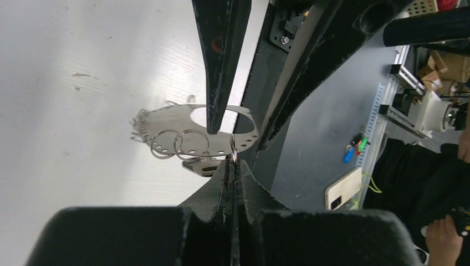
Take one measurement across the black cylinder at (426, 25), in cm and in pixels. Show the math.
True size ≈ 6.8 cm
Edges: (425, 14), (429, 42)
Apparent size = √((429 − 425)² + (42 − 14)²) = 28 px
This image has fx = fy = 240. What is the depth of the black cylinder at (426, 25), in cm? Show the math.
Distance from the camera = focal length × true size ÷ apparent size = 240 × 6.8 ÷ 28 = 58.3 cm
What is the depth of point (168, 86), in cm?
34.0
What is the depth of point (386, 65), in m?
0.699
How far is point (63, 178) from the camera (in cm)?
28.7
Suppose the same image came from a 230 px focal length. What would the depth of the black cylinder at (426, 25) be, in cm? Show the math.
Distance from the camera = focal length × true size ÷ apparent size = 230 × 6.8 ÷ 28 = 55.9 cm
